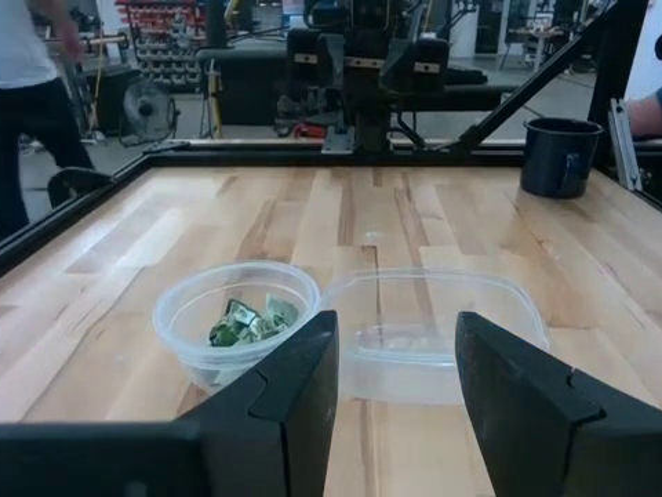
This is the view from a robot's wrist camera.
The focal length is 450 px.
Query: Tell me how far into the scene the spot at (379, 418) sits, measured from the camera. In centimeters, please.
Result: 32.0
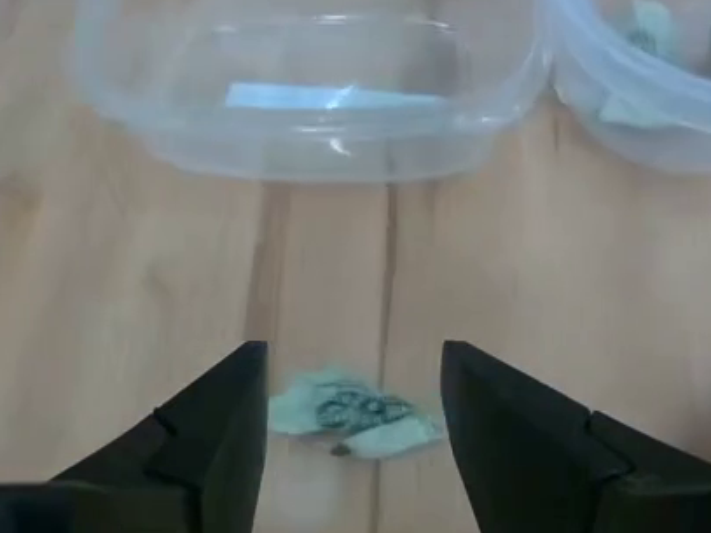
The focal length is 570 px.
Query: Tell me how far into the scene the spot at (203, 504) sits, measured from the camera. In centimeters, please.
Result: 5.9
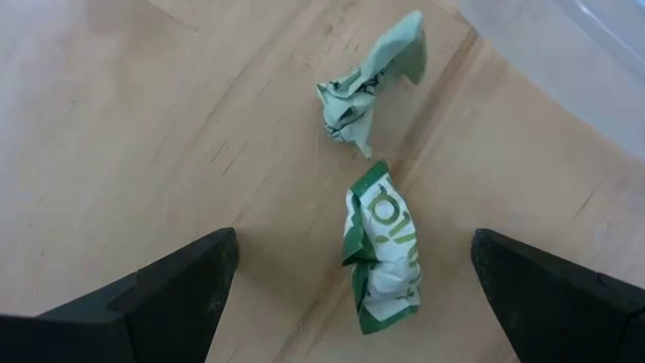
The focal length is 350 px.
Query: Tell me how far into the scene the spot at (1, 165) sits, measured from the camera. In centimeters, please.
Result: 11.6
